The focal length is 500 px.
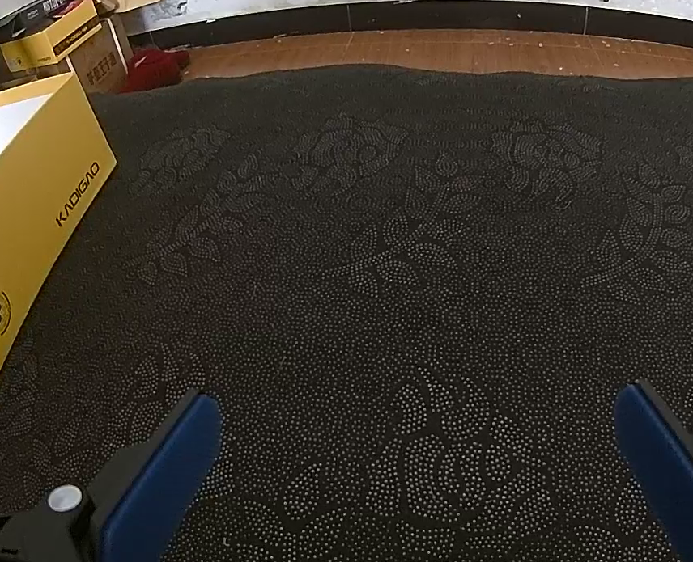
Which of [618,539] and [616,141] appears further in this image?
[616,141]

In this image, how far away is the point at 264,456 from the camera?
0.252 metres

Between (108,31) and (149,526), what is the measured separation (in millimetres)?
1718

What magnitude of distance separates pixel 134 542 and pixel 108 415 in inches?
9.42

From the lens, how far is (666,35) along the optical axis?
1261 mm

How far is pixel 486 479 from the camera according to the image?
224 mm

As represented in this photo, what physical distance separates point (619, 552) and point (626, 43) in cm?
165.9

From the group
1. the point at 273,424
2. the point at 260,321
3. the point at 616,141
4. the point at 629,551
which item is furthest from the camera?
the point at 616,141

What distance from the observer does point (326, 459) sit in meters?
0.246

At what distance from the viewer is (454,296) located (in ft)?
0.969

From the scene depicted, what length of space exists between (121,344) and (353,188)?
0.203 metres

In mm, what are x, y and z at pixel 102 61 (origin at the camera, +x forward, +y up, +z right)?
(1386, 698, -835)

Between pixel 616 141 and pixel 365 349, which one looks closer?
pixel 365 349

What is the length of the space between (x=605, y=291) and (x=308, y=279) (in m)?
0.189

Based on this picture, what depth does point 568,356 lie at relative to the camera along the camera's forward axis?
0.256 meters

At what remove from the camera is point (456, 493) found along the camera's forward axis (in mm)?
223

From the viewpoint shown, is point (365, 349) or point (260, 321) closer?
point (365, 349)

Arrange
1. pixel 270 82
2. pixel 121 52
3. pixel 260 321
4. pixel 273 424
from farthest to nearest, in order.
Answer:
1. pixel 121 52
2. pixel 270 82
3. pixel 260 321
4. pixel 273 424

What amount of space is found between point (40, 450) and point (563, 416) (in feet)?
1.056

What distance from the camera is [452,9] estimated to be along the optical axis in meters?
1.409

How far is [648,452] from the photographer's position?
8.5cm

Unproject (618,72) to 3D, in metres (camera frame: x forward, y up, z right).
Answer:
(1.211, 0.620, 0.787)

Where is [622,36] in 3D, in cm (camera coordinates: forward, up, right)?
(132.0, 82.0, 90.0)
